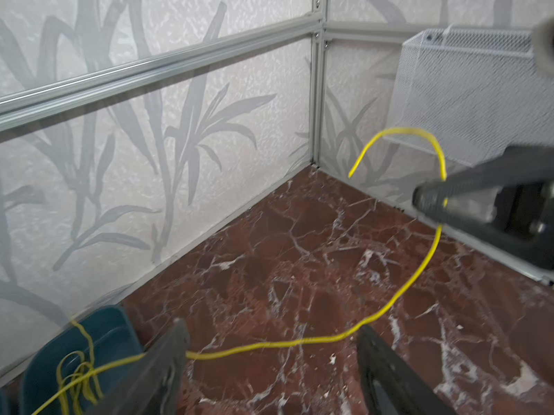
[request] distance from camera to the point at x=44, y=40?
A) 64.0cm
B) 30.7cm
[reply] B) 30.7cm
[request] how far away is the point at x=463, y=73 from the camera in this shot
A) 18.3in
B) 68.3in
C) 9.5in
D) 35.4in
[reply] A) 18.3in
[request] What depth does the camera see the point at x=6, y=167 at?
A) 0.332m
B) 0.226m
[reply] A) 0.332m
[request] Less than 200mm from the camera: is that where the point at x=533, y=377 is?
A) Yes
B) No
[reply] B) No
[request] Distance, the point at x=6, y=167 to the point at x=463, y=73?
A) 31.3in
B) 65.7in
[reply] A) 31.3in
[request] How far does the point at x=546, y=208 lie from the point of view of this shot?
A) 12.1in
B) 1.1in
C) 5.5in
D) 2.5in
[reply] C) 5.5in
